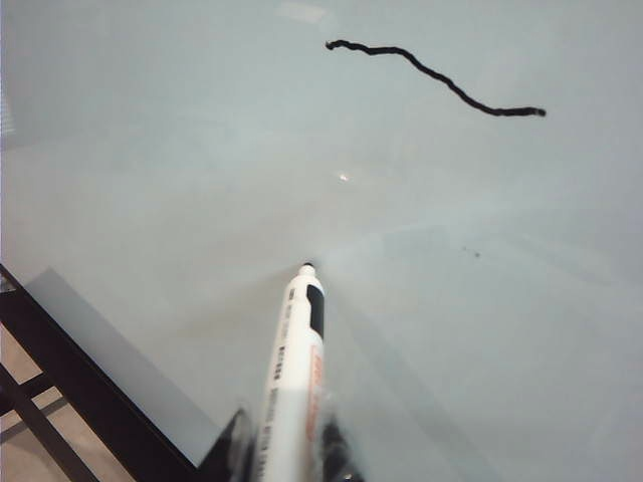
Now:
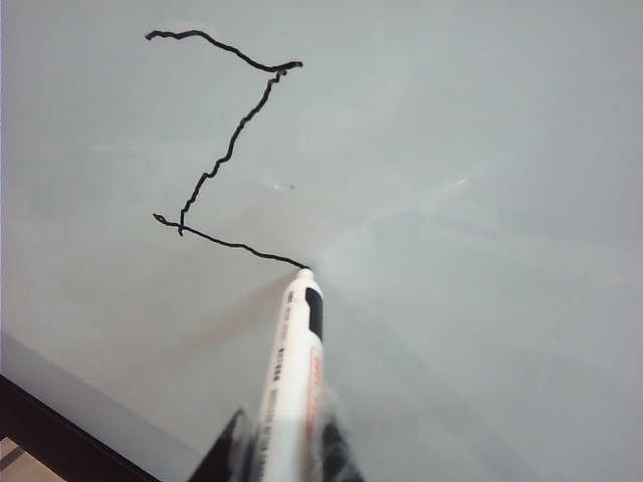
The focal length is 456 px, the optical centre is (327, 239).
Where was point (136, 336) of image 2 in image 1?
[229, 354]
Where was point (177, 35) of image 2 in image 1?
[370, 50]
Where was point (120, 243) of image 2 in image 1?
[235, 260]
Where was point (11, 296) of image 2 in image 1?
[104, 277]
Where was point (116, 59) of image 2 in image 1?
[281, 65]
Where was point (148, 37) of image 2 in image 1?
[329, 46]
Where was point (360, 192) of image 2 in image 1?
[580, 285]
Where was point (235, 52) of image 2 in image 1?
[447, 83]
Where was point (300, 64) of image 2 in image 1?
[542, 113]
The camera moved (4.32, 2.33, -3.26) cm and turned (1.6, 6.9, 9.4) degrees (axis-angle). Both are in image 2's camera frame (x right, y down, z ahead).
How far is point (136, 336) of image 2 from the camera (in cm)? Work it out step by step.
Same point in image 1: (229, 354)
Lens distortion: small
Corrected for the turn = (229, 354) rotated by (-1.6, -6.9, -9.4) degrees = (191, 391)
Disparity in x = 191 − 136 = 55 px
Pixels from centre = 191 − 327 = -136 px
Depth = (focal length × move right − pixels from centre × move ahead) ÷ disparity = (456 × 4.32 − (-136) × (-3.26)) ÷ 55 = (1969.92 − 443.36) ÷ 55 = 1526.56 ÷ 55 = 27.8 cm
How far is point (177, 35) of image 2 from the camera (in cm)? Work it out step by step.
Same point in image 1: (370, 50)
Lens distortion: small
Corrected for the turn = (370, 50) rotated by (-1.6, -6.9, -9.4) degrees = (285, 65)
Disparity in x = 285 − 177 = 108 px
Pixels from centre = 285 − 327 = -42 px
Depth = (focal length × move right − pixels from centre × move ahead) ÷ disparity = (456 × 4.32 − (-42) × (-3.26)) ÷ 108 = (1969.92 − 136.92) ÷ 108 = 1833 ÷ 108 = 17.0 cm
